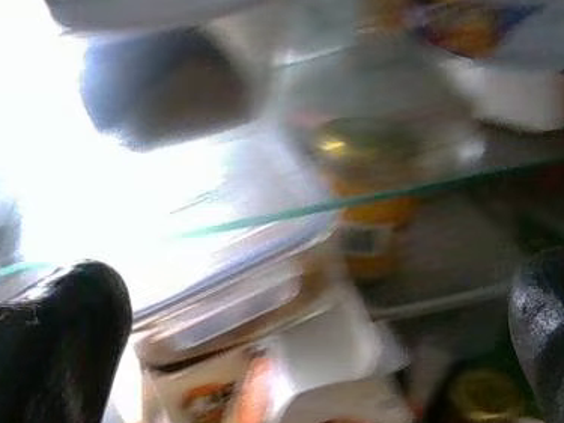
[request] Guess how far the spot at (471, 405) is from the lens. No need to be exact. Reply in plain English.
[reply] From where the picture was taken, the spot at (471, 405) is about 36cm away.
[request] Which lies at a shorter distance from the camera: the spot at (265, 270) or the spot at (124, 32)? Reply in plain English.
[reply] In this photo, of the spot at (265, 270) and the spot at (124, 32), the one closer to the camera is the spot at (124, 32).
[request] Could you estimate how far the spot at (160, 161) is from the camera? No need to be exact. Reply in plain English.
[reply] The spot at (160, 161) lies at roughly 28cm from the camera.
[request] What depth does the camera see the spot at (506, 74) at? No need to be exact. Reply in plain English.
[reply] From the viewpoint of this photo, the spot at (506, 74) is 25cm away.
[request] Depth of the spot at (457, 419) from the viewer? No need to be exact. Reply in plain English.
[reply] The z-distance from the camera to the spot at (457, 419) is 36cm.
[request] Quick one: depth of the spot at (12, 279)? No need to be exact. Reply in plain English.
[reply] In camera coordinates, the spot at (12, 279) has a depth of 26cm.
